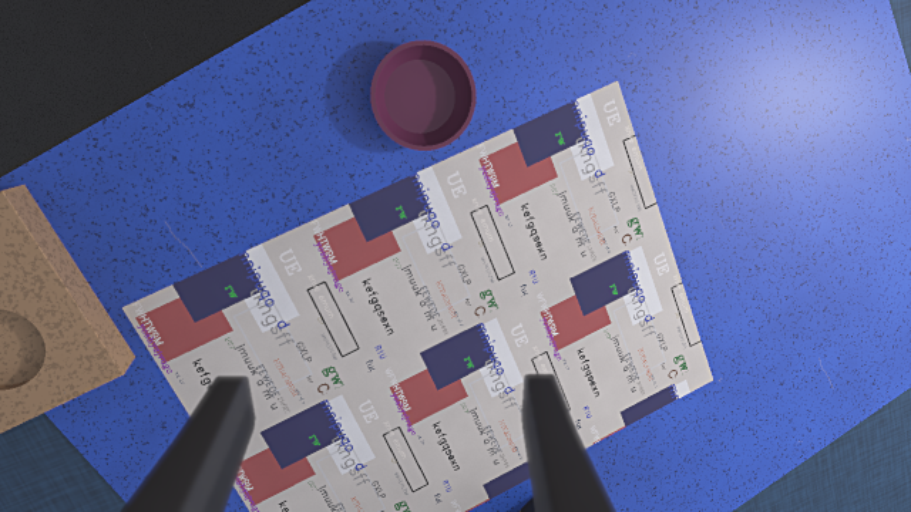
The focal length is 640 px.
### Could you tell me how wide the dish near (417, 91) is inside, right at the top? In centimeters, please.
Approximately 5.1 cm.

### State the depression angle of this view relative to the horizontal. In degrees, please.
Approximately 71°.

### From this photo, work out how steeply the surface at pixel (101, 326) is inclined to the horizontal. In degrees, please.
Approximately 89°.

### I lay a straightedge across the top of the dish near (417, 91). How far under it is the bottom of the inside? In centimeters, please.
Approximately 1.2 cm.

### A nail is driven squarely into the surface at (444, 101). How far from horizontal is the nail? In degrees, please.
Approximately 90°.

